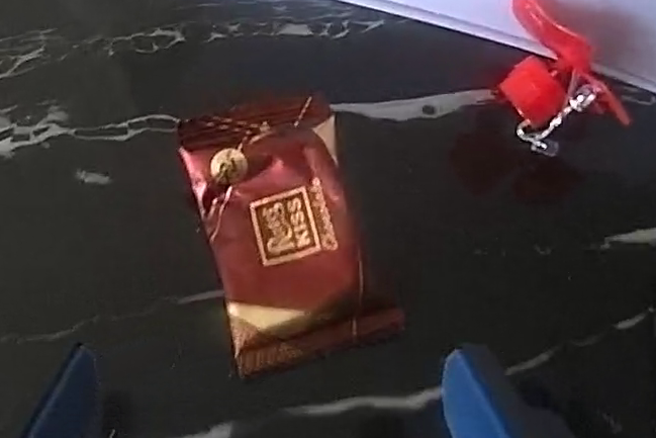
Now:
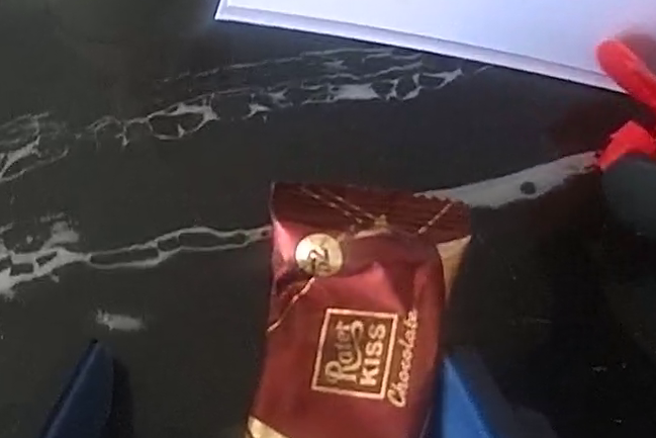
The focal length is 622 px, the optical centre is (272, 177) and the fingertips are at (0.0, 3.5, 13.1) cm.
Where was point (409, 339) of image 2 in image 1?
[320, 199]
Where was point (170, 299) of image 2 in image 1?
[133, 164]
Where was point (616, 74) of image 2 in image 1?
[518, 25]
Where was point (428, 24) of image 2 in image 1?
out of view
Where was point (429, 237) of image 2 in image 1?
[304, 125]
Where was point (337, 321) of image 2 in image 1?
[261, 210]
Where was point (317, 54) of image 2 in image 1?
[269, 1]
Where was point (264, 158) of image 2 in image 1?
[215, 73]
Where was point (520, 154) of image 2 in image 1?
[425, 85]
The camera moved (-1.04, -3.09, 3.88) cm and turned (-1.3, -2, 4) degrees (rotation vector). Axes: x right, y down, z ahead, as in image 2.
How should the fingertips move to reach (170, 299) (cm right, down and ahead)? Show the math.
In image 1: (133, 164)
Lens distortion: small
With the camera's turn undone = (133, 164) rotated by (1.3, 2, -4) degrees = (154, 159)
Disparity in y = 159 - 299 = -140 px
Pixels from centre = 159 - 177 = -18 px
Depth = (focal length * move down - pixels from centre * move ahead) / disparity = (622 * (-3.09) - (-18) * 3.88) / (-140) = (-1921.98 - (-69.84)) / (-140) = -1852.14 / (-140) = 13.2 cm
Right of the camera = (x - centre x) * depth / focal length = (170 - 272) * 13.2 / 622 = -2.2 cm
Down from the camera = (y - centre y) * depth / focal length = (299 - 177) * 13.2 / 622 = 2.6 cm
Offset = (right, down, depth) - fingertips = (-2.2, 2.6, 13.2) - (0.0, 3.5, 13.1) = (-2.2, -0.9, 0.1) cm
If I closed now, would that point be between the fingertips? maybe
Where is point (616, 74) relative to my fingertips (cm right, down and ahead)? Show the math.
In image 1: (518, 25)
Lens distortion: too large to triangulate
Estimated depth ≈ 14.0 cm
Right of the camera ≈ 8.8 cm
Down from the camera ≈ -2.6 cm
Offset = (right, down, depth) - fingertips = (8.8, -2.6, 14.0) - (0.0, 3.5, 13.1) = (8.8, -6.1, 0.9) cm
If I closed now, would that point be between the fingertips? no
